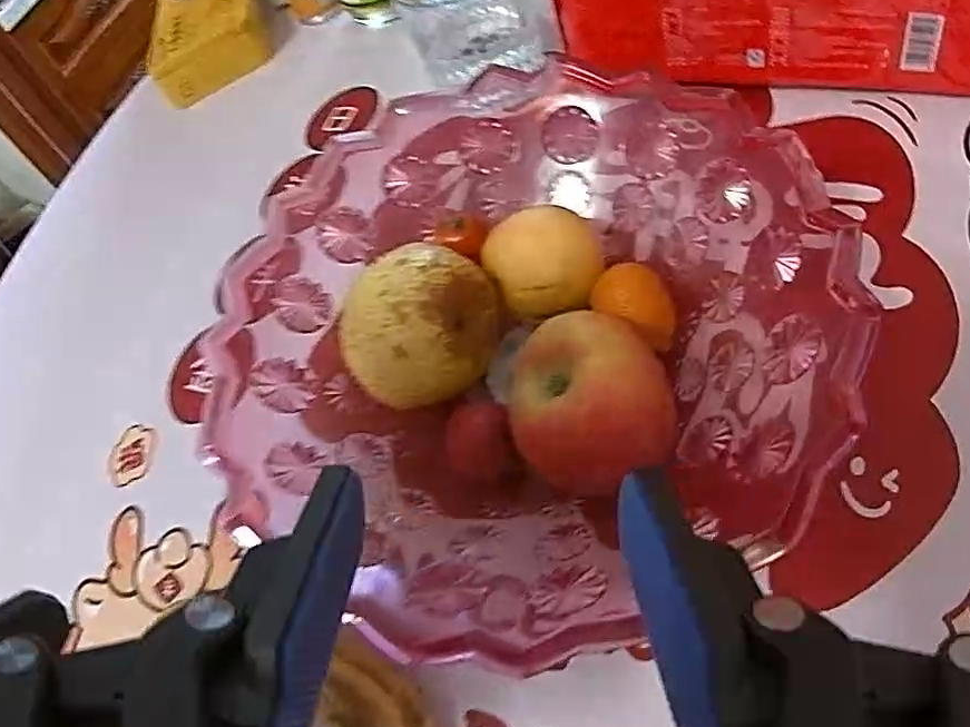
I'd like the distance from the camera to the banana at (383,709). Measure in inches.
I'd say 8.6 inches.
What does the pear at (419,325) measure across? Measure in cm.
Probably around 7.1 centimeters.
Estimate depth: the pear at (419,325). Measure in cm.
It's roughly 26.2 centimeters from the lens.
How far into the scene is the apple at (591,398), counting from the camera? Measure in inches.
Its depth is about 9.0 inches.
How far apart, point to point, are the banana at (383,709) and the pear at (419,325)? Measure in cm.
Straight line: 14.9 centimeters.
